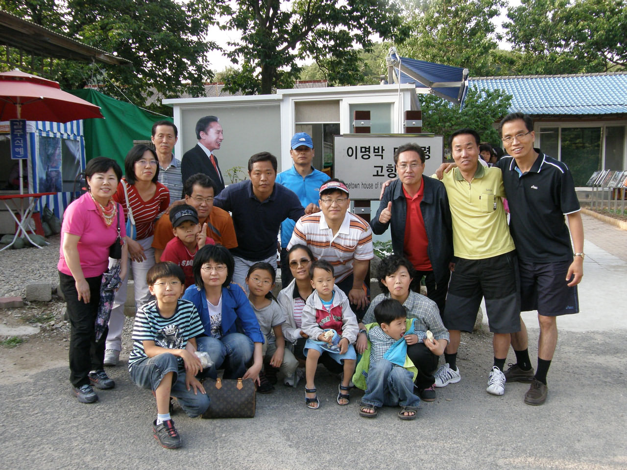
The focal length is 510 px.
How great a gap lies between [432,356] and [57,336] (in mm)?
3354

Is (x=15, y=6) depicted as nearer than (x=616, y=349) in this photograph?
No

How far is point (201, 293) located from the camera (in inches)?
134

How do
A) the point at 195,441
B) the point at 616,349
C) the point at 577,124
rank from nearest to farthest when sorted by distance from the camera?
the point at 195,441, the point at 616,349, the point at 577,124

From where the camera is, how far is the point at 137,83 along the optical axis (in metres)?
12.8

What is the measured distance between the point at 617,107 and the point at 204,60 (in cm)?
1178

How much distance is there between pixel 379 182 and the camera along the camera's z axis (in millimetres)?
4871

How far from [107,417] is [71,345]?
572 mm

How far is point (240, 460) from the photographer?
2670 mm

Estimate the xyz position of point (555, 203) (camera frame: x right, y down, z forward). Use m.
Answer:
(1.60, -0.21, 3.37)

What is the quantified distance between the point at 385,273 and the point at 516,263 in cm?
90

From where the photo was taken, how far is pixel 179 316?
10.4 feet

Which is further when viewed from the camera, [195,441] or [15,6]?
[15,6]

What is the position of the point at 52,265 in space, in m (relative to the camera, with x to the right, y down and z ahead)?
(-3.56, 0.41, 6.92)

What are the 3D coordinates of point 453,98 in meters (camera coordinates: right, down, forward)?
(3.87, -3.76, 14.03)

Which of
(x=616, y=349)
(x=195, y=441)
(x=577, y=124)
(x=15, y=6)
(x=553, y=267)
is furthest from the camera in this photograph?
(x=577, y=124)

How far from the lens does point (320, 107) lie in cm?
834

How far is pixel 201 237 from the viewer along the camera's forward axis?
11.9ft

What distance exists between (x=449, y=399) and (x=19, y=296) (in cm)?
444

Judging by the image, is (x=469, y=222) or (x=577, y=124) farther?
(x=577, y=124)

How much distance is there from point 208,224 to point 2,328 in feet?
7.91

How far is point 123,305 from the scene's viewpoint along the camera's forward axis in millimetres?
3967

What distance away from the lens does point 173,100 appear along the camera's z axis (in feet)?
28.1
